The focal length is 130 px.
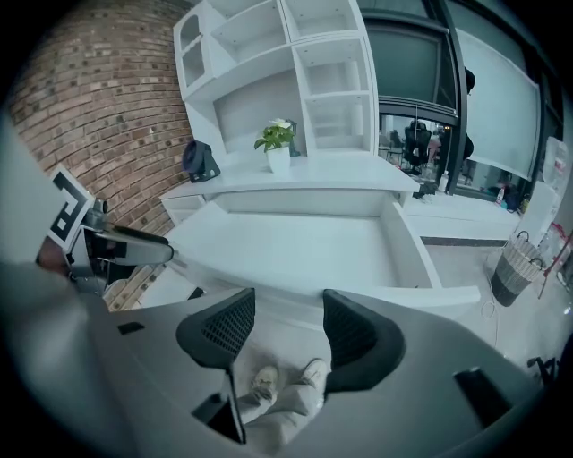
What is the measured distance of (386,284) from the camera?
0.623 ft

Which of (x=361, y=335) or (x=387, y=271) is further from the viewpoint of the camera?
(x=387, y=271)

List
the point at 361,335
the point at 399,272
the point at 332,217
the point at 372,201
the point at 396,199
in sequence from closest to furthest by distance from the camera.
1. the point at 361,335
2. the point at 399,272
3. the point at 396,199
4. the point at 372,201
5. the point at 332,217

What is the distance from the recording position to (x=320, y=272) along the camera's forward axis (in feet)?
0.795

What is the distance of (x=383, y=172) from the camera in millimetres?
276

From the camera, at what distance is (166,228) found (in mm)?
707

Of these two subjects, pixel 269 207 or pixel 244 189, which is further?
pixel 269 207

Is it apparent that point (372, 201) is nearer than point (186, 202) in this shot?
Yes

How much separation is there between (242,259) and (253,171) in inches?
13.11

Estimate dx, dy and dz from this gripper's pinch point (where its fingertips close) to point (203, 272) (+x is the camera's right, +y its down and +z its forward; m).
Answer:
(-0.098, 0.008, 0.045)

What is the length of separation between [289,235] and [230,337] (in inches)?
11.08

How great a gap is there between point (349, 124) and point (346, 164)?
1.691 feet

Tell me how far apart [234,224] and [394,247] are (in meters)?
0.448

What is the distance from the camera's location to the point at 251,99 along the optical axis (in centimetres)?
71.0

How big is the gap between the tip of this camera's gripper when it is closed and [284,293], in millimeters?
18

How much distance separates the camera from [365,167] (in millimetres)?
320

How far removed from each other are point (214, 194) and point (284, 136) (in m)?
0.317

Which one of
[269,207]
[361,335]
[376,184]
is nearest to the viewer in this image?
[361,335]

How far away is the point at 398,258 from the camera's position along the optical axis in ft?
0.667

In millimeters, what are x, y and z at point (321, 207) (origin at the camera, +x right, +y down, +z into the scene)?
(98, -46, 374)

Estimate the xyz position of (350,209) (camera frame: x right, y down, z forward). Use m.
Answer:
(0.172, -0.040, 0.348)

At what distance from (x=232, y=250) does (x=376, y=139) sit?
0.639 m

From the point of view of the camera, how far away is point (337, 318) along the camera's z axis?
8.1 cm

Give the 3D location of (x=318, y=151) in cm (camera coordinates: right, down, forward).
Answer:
(15.9, -37.1, 63.3)

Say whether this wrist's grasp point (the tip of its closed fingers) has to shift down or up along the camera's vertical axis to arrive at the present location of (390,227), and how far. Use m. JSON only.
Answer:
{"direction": "up", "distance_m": 0.046}

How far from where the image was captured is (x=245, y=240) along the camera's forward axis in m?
0.358

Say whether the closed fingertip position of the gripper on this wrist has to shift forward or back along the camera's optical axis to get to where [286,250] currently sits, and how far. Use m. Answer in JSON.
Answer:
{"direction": "forward", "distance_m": 0.197}
